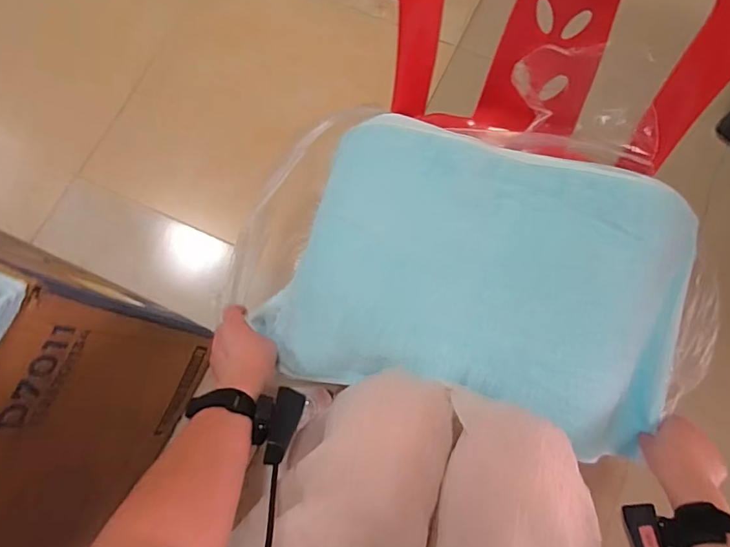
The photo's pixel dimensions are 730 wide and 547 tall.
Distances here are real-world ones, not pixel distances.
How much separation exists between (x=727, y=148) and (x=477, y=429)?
85.1 cm

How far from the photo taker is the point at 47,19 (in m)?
1.126

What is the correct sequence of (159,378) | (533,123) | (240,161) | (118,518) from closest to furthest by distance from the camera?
(118,518), (533,123), (159,378), (240,161)

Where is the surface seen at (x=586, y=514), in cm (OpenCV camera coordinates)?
(18.6, 20.1, 37.0)

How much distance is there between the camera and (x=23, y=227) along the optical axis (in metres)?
1.021

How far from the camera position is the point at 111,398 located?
672 millimetres

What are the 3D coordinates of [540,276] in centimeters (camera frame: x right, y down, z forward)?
(19.6, 0.3, 50.2)

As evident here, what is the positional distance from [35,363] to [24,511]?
21.9cm

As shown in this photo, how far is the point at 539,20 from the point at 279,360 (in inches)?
19.51

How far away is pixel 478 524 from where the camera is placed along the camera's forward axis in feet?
1.188

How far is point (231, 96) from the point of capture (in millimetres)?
1014

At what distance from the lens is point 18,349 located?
0.504m

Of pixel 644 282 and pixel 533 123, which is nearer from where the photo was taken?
pixel 644 282

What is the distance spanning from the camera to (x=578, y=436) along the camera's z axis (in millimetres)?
491

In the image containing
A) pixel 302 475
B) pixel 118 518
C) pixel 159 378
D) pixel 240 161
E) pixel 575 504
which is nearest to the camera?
pixel 118 518

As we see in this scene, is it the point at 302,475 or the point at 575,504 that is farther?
the point at 302,475

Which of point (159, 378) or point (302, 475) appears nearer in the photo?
point (302, 475)

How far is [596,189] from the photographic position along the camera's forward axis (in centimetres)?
51.5

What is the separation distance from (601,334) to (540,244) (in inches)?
4.67

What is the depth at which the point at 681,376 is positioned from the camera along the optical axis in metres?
0.639

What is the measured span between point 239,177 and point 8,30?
653mm

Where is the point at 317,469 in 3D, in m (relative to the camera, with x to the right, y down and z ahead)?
(-0.041, 0.179, 0.432)

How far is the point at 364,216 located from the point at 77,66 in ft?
3.018
